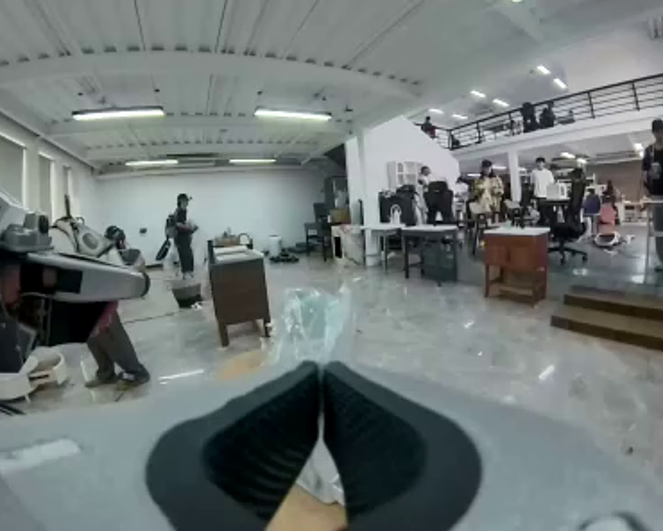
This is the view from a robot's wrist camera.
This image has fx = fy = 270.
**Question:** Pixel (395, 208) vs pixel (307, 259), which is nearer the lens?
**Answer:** pixel (395, 208)

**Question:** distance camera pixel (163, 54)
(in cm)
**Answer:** 196

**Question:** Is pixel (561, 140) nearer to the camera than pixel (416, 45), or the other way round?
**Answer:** pixel (416, 45)

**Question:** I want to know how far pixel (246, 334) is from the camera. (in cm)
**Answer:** 263

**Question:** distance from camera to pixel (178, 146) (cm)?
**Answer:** 467

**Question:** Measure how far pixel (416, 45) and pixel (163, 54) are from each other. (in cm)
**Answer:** 283

